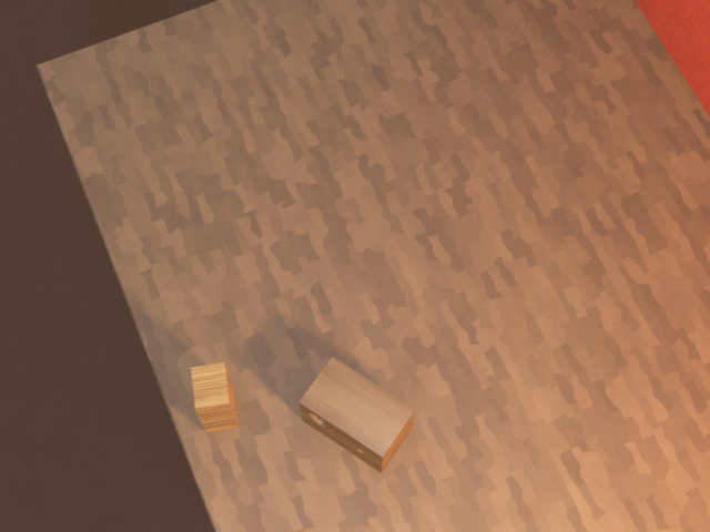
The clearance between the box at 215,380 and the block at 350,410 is 0.07 meters.
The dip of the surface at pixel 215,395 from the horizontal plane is 0°.
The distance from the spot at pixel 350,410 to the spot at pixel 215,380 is 0.13 meters.
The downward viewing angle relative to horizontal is 67°.
